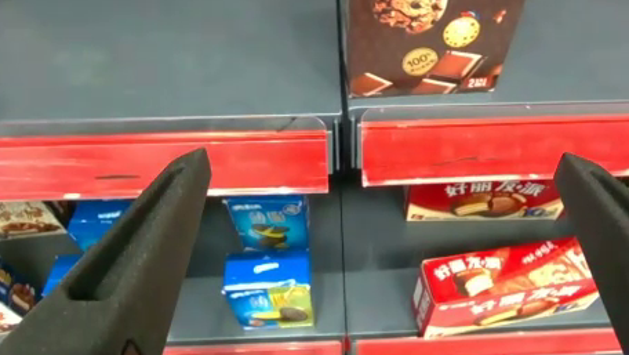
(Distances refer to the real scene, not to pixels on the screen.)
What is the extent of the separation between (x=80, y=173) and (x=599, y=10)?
35.9 centimetres

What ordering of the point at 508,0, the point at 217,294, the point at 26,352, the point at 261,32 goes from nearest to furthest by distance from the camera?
the point at 26,352
the point at 508,0
the point at 261,32
the point at 217,294

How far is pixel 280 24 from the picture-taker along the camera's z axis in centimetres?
31.7

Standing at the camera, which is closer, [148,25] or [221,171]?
[221,171]

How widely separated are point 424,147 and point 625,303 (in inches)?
6.92

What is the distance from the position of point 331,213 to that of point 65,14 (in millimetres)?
433

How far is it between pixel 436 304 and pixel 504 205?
212 mm

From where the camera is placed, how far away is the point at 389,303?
23.32 inches

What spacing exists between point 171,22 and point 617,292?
31.7 cm

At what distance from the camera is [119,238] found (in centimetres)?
9.3

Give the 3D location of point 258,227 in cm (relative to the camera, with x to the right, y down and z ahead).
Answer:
(-7.1, 6.4, 59.1)

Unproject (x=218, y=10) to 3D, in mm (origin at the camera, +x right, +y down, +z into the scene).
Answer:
(-68, -121, 332)

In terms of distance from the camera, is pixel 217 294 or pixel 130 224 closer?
pixel 130 224

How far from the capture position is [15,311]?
0.586 metres

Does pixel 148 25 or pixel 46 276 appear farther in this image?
pixel 46 276

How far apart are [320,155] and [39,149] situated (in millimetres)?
161

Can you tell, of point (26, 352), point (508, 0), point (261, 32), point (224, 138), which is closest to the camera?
point (26, 352)

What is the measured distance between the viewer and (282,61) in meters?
0.293

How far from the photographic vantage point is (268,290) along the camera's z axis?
502mm

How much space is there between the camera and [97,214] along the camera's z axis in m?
0.586

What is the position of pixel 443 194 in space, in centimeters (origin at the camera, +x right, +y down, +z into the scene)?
(17.6, 2.3, 60.0)

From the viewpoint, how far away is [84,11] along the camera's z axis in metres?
0.341

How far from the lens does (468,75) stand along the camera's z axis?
24.8 centimetres
